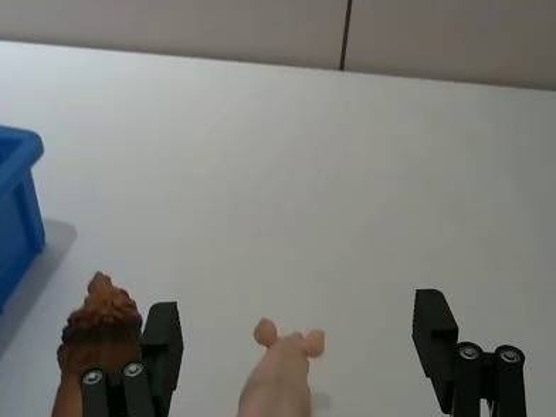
From the lens, the brown doll at (x=92, y=336) is about 21.2 cm away.
Of the pair the surface at (x=421, y=81) and the surface at (x=187, y=309), the one farther out is the surface at (x=421, y=81).
The surface at (x=552, y=412) has a depth from the camera of 27.3 cm.
